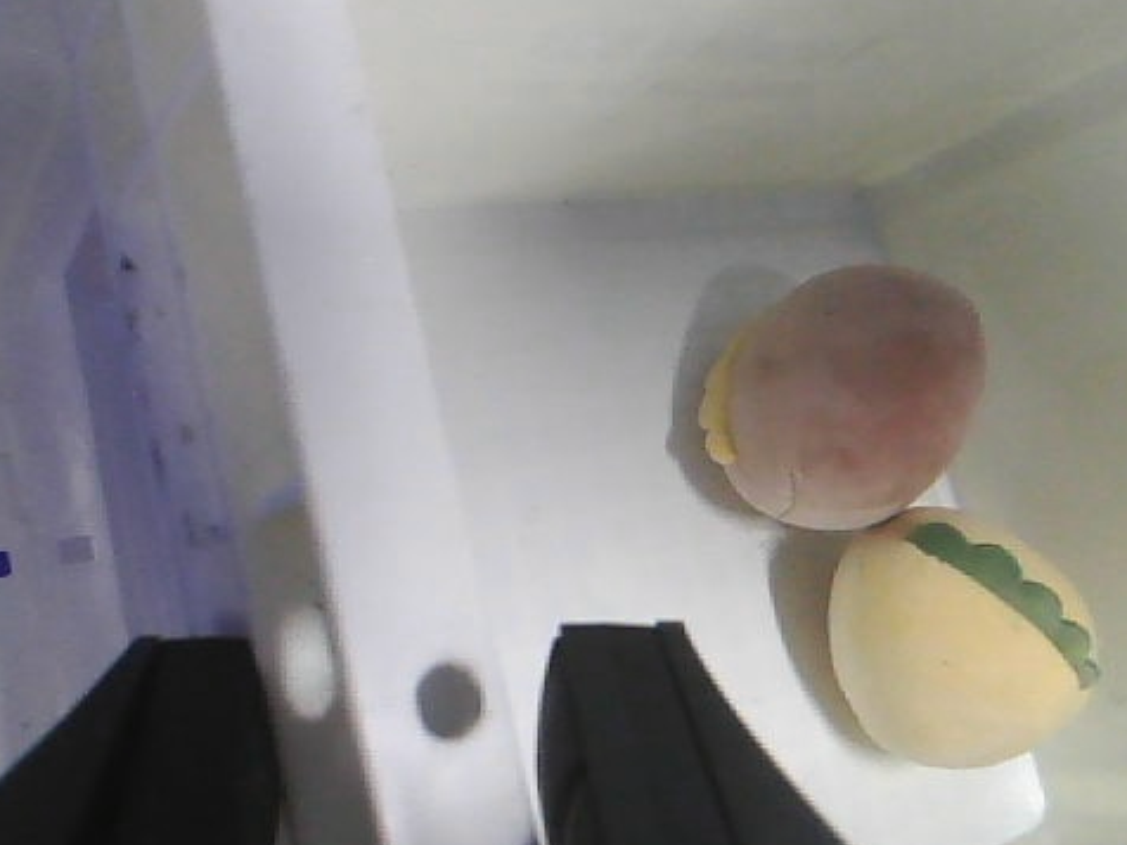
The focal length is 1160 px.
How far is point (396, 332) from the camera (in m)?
0.098
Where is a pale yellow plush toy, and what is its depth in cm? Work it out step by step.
Position in the image: (964, 647)
Edges: (845, 689), (1069, 583)
Size in the image = sqrt((1069 - 845)^2 + (689 - 583)^2) = 248 px
Actual size ≈ 7.1 cm
Distance from the camera = focal length * actual size / size in the image = 1160 * 7.1 / 248 = 33.2 cm
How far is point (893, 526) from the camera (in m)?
0.358
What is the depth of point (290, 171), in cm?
9.9
